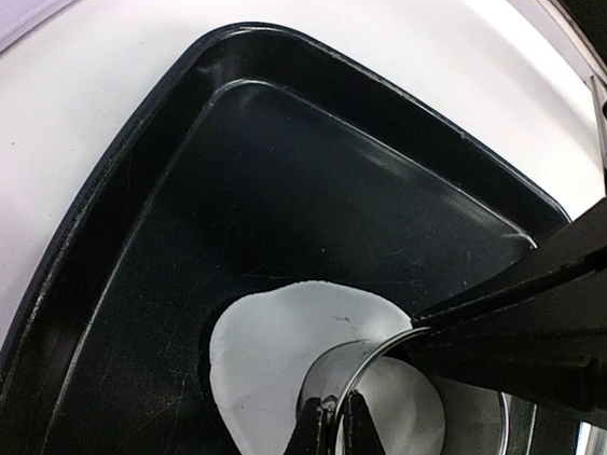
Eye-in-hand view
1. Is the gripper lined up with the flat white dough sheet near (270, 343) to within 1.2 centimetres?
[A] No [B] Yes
A
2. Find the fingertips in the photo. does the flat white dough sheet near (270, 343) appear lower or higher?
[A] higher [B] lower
A
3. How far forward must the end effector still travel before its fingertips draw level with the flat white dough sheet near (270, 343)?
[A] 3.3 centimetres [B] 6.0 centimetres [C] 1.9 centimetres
A
